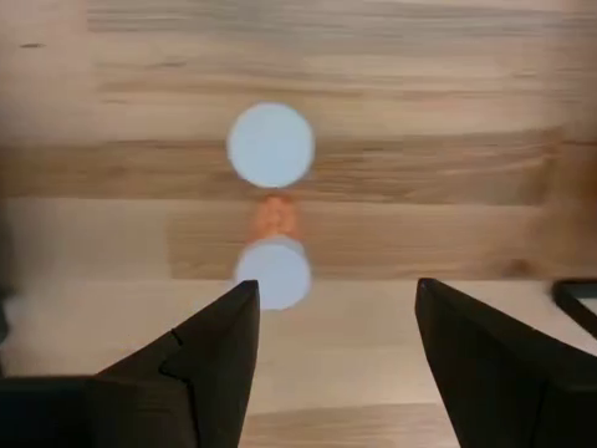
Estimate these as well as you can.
Which way must you shift to be aligned with the white cap located at (270, 137): left or right?
left
Given the gripper's current pointing direction, how far ahead of the fingertips is the white cap located at (270, 137)?
2.9 centimetres
Is the white cap located at (270, 137) higher or lower than the gripper's aim point in the wrist camera, and by what distance?
up by 3.9 centimetres
